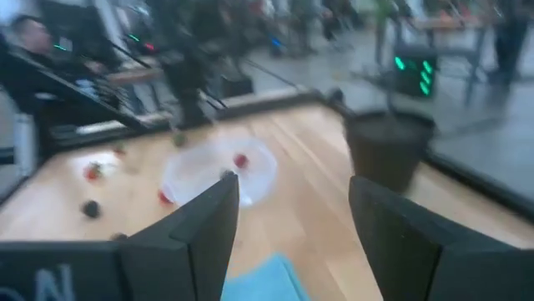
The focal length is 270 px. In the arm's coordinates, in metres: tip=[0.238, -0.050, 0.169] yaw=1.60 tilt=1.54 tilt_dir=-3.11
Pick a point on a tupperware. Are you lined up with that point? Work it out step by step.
Tupperware: at (219, 170)
Spot straight below the gripper: below the image
Error right in the image ≈ -0.113 m
Error up in the image ≈ 0.341 m
Image right, in the arm's axes = (cos(yaw), sin(yaw)) = (cos(1.60), sin(1.60)) = (-0.029, 1.000)
Image up, in the arm's axes = (-sin(yaw), cos(yaw)) = (-1.000, -0.029)
Move = error right × image right + error up × image up = -0.113 × (-0.029, 1.000) + 0.341 × (-1.000, -0.029) = (-0.338, -0.123) m
New position = tip + move = (0.238, -0.050) + (-0.338, -0.123) = (-0.100, -0.173) m
Length of the move = √((-0.338)² + (-0.123)²) = 0.360 m
Lined up (within 0.02 m)? 0.360 ≥ 0.02, so no
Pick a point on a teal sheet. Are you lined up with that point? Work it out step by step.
Teal sheet: at (267, 280)
Spot straight below the gripper: below the image
Error right in the image ≈ -0.026 m
Error up in the image ≈ 0.095 m
Image right, in the arm's axes = (cos(yaw), sin(yaw)) = (cos(1.60), sin(1.60)) = (-0.029, 1.000)
Image up, in the arm's axes = (-sin(yaw), cos(yaw)) = (-1.000, -0.029)
Move = error right × image right + error up × image up = -0.026 × (-0.029, 1.000) + 0.095 × (-1.000, -0.029) = (-0.094, -0.029) m
New position = tip + move = (0.238, -0.050) + (-0.094, -0.029) = (0.144, -0.079) m
Length of the move = √((-0.094)² + (-0.029)²) = 0.098 m
Lined up (within 0.02 m)? 0.098 ≥ 0.02, so no
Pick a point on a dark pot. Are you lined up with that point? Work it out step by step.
Dark pot: at (388, 150)
Spot straight below the gripper: below the image
Error right in the image ≈ 0.131 m
Error up in the image ≈ 0.216 m
Image right, in the arm's axes = (cos(yaw), sin(yaw)) = (cos(1.60), sin(1.60)) = (-0.029, 1.000)
Image up, in the arm's axes = (-sin(yaw), cos(yaw)) = (-1.000, -0.029)
Move = error right × image right + error up × image up = 0.131 × (-0.029, 1.000) + 0.216 × (-1.000, -0.029) = (-0.220, 0.125) m
New position = tip + move = (0.238, -0.050) + (-0.220, 0.125) = (0.018, 0.075) m
Length of the move = √((-0.220)² + 0.125²) = 0.253 m
Lined up (within 0.02 m)? 0.253 ≥ 0.02, so no
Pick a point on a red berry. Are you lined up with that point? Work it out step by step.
Red berry: at (242, 160)
Spot straight below the gripper: below the image
Error right in the image ≈ -0.071 m
Error up in the image ≈ 0.351 m
Image right, in the arm's axes = (cos(yaw), sin(yaw)) = (cos(1.60), sin(1.60)) = (-0.029, 1.000)
Image up, in the arm's axes = (-sin(yaw), cos(yaw)) = (-1.000, -0.029)
Move = error right × image right + error up × image up = -0.071 × (-0.029, 1.000) + 0.351 × (-1.000, -0.029) = (-0.349, -0.081) m
New position = tip + move = (0.238, -0.050) + (-0.349, -0.081) = (-0.111, -0.131) m
Length of the move = √((-0.349)² + (-0.081)²) = 0.358 m
Lined up (within 0.02 m)? 0.358 ≥ 0.02, so no
